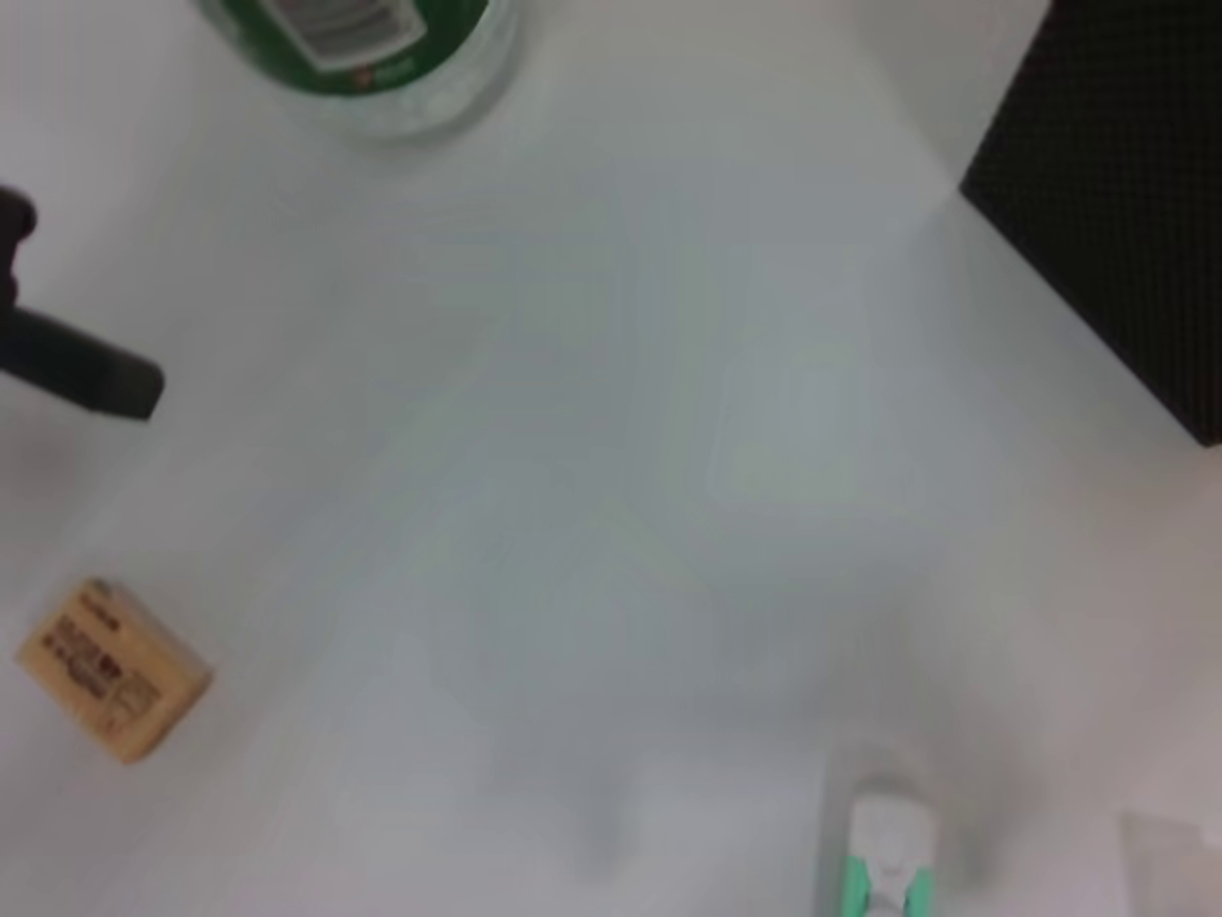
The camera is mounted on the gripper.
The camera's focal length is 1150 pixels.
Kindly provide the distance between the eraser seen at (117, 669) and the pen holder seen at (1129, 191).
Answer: 20.3 cm
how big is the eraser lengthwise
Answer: 3.4 cm
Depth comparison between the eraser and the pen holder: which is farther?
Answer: the eraser
